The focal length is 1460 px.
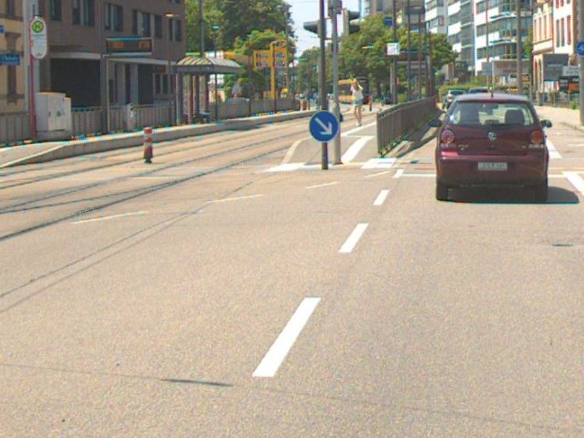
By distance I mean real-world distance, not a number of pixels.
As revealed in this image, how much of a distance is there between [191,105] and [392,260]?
58.3 m

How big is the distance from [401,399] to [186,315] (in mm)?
3102

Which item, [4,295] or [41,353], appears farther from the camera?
[4,295]

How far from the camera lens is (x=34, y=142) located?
41.8 meters

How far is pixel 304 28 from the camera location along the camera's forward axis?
2878cm

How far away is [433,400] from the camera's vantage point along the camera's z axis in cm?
707

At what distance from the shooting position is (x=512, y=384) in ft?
24.5

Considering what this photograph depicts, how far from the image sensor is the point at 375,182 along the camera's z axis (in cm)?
2360

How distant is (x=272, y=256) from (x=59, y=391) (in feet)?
19.1

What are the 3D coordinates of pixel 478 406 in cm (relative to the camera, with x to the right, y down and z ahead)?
(91, 87, 711)

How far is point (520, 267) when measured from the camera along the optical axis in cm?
1217

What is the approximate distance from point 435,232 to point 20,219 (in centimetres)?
619

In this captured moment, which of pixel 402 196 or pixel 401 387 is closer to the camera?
pixel 401 387

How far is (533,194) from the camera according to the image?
20803 millimetres

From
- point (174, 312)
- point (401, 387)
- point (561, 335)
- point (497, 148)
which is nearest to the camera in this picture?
point (401, 387)

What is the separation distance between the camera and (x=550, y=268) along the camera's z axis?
39.9 ft

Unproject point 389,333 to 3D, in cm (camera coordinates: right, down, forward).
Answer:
(61, 67, 907)

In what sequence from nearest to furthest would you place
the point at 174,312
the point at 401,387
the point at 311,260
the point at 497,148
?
1. the point at 401,387
2. the point at 174,312
3. the point at 311,260
4. the point at 497,148

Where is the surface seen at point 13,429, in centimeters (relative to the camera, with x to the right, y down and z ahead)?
(-123, 89, 684)

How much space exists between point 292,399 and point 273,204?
12.5 meters

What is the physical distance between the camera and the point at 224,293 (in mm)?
11012

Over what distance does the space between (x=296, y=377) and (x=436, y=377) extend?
0.73m

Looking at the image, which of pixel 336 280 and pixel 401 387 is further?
pixel 336 280
